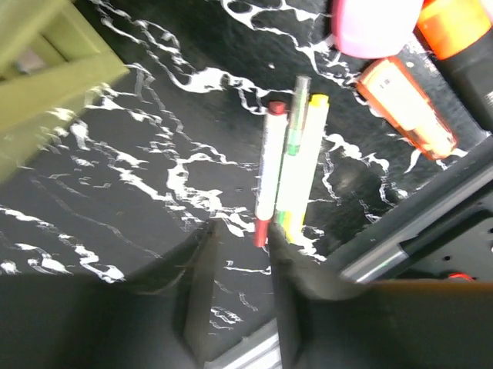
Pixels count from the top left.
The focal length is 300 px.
Which way — left or right — should the gripper slide to avoid the dark red cap at (260, 224)?
Left
The red-capped marker at (276, 117) to the right of the gripper? Write 1 for yes and 0 for no.
1
